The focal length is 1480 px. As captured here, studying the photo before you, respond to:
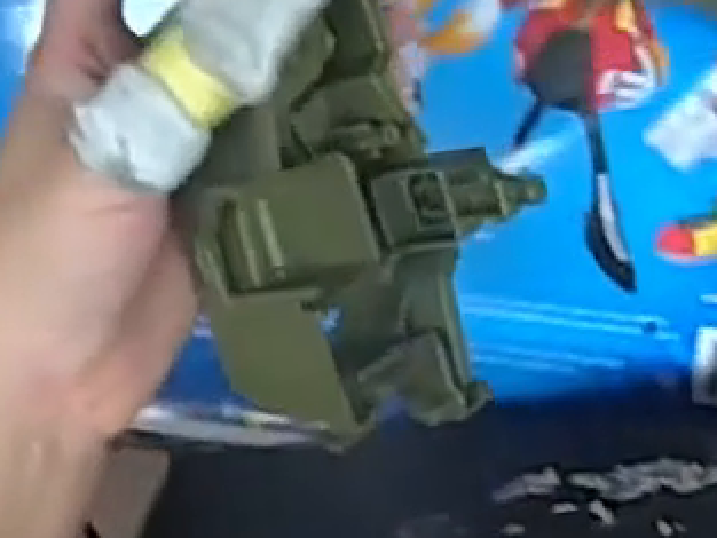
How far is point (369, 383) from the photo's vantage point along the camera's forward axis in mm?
351

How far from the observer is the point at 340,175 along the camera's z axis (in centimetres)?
34.8

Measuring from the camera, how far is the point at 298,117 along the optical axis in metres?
0.36

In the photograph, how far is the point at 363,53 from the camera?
356 millimetres

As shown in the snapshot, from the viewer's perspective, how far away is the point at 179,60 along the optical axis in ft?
1.01

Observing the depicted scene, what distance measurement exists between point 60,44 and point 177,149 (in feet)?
0.15

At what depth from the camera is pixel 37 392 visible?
324 mm

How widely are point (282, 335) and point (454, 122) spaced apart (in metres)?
0.17

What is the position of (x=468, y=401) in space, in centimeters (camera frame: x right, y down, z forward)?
(2.7, 3.3, 36.9)

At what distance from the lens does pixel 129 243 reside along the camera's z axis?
1.044 ft

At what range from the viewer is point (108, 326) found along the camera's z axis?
1.065 feet

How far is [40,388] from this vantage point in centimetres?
32.4

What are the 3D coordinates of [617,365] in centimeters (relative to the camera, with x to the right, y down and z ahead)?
(8.9, 3.3, 50.9)

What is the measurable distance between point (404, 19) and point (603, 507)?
0.652 ft

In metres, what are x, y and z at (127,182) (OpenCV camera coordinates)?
(-0.048, -0.018, 0.311)
